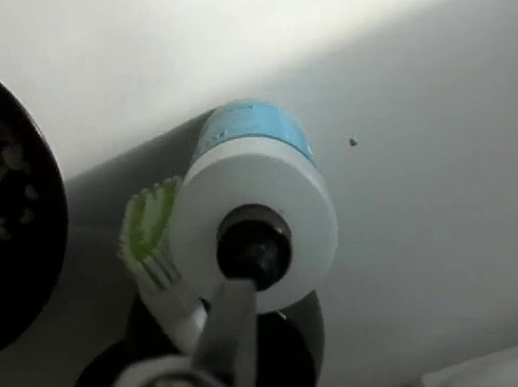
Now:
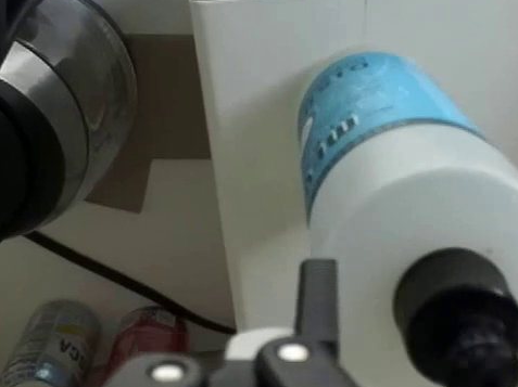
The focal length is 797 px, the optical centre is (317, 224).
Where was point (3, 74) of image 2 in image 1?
out of view
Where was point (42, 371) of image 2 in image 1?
out of view
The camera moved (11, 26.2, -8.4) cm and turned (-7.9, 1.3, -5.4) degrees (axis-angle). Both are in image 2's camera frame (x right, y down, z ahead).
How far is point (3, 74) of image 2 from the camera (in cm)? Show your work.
In image 1: out of view, so can't triangulate
Estimated depth ≈ 43.8 cm
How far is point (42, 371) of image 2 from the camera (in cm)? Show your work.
In image 1: out of view, so can't triangulate
Estimated depth ≈ 61.8 cm
